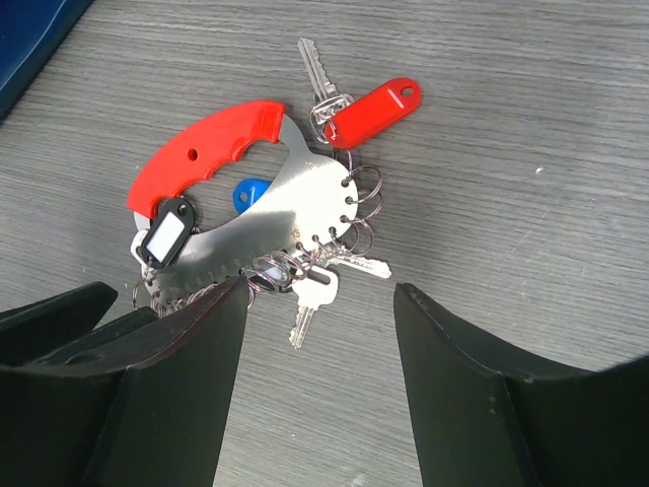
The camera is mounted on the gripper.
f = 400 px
Sweeping a sheet leftward across the whole view, which ends up covered first: the silver key at (309, 294) or the red handle at (204, 152)?
Answer: the silver key
After swapping the silver key at (309, 294) with the red handle at (204, 152), is the red handle at (204, 152) on the right or left side of the silver key at (309, 294), as seen by the camera?
Answer: right
Which is nearer to bumping into the bottom border of the picture: the red handle at (204, 152) or the silver key at (309, 294)?
Answer: the silver key
